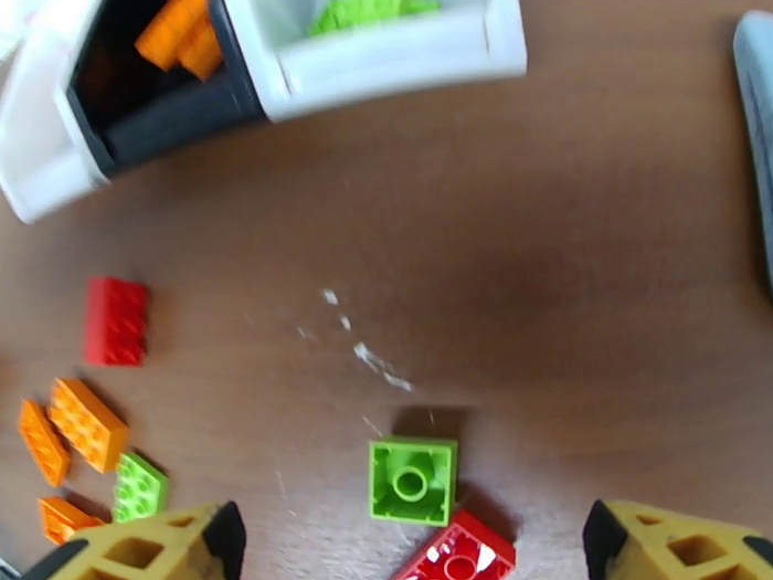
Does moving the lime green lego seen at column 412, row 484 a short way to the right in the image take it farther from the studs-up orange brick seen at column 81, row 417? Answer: yes
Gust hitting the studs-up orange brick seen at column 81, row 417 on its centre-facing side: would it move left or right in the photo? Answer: left
